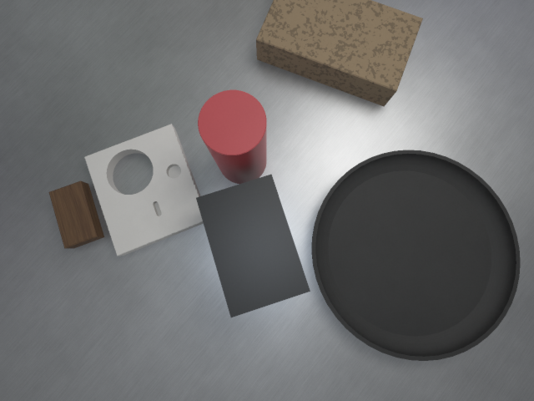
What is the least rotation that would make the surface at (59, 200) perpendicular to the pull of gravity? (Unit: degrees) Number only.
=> 0
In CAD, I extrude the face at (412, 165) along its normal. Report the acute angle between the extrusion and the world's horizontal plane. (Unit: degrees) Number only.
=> 66
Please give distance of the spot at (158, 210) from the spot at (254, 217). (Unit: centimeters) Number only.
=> 10.1
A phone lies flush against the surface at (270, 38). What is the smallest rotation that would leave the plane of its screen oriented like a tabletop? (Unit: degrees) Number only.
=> 0
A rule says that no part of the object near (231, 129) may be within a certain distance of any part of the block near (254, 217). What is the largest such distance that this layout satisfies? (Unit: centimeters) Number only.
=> 1.1
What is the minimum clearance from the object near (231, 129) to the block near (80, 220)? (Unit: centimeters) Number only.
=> 11.3
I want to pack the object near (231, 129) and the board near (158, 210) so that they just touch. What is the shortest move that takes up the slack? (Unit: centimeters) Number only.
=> 2.4
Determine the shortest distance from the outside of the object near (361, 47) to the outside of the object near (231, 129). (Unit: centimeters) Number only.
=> 7.3
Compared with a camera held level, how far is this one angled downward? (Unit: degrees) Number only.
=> 81
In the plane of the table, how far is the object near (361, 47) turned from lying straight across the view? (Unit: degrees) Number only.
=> 22
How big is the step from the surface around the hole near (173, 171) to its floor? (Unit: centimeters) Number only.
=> 0.6
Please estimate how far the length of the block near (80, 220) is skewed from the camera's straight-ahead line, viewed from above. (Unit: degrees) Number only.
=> 21
